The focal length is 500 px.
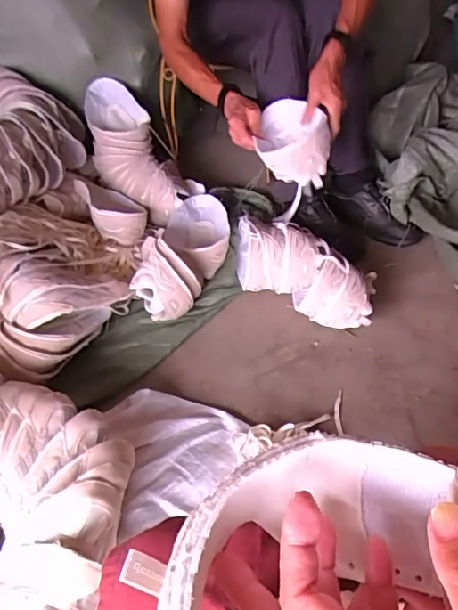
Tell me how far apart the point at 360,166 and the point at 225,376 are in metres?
0.669

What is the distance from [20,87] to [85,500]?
1089 millimetres

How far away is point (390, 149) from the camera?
4.938 feet

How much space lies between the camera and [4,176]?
1110mm

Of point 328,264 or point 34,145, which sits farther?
point 34,145

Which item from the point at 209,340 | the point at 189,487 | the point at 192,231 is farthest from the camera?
the point at 192,231

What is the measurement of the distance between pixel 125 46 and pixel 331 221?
77.5cm

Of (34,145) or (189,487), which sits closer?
(189,487)

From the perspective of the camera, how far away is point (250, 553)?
1.075 ft

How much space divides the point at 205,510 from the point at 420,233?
1.162 meters

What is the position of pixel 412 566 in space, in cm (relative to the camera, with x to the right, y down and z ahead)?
(10.0, 14.3, 26.2)

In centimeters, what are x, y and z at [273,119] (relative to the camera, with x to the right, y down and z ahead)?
(10.3, -41.5, 116.4)

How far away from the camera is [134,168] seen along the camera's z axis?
1393 millimetres

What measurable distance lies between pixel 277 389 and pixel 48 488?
0.470m

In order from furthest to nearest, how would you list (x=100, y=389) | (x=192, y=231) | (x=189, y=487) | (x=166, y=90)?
(x=166, y=90) → (x=192, y=231) → (x=100, y=389) → (x=189, y=487)

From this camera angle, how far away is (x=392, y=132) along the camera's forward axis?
4.866 ft

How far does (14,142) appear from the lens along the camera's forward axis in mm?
1194

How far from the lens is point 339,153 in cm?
130.3

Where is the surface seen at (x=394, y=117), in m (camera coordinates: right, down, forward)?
(0.473, -0.533, 1.461)

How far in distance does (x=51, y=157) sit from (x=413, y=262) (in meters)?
0.924

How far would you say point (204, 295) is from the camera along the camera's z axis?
3.953 ft

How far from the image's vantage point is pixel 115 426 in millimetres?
938

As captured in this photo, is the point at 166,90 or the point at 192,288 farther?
the point at 166,90
